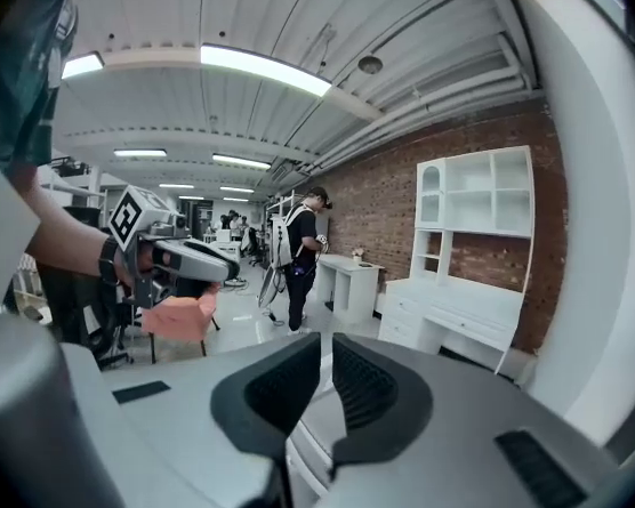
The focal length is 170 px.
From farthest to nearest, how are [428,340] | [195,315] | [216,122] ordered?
[216,122] → [428,340] → [195,315]

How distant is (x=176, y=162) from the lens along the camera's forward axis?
3.49 metres

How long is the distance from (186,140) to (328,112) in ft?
8.21

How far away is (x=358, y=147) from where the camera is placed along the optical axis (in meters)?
2.31

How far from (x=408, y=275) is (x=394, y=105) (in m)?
2.23

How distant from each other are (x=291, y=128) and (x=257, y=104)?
77.2 cm

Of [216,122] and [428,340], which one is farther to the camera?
[216,122]

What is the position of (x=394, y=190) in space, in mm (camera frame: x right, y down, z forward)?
(1014, -847, 2058)

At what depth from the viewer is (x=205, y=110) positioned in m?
1.82

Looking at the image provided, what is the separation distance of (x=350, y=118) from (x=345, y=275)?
7.511ft

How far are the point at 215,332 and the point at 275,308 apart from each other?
89.9 cm

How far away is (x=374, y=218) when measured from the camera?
7.921 feet

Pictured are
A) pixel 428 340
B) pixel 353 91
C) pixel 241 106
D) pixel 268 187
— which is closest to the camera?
pixel 428 340

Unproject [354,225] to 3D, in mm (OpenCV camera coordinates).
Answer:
(618, -478, 2796)

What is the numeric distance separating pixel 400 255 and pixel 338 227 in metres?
1.46

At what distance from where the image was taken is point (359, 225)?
8.865 ft

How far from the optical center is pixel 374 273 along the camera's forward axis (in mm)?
2127

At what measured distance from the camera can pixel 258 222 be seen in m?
5.27

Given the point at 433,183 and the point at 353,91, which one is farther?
the point at 353,91

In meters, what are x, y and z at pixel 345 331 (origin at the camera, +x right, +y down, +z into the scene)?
(0.322, 0.917, 1.910)

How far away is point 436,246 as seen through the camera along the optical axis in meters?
1.58

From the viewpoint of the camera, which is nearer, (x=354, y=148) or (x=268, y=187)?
(x=354, y=148)

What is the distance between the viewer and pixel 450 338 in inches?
53.87
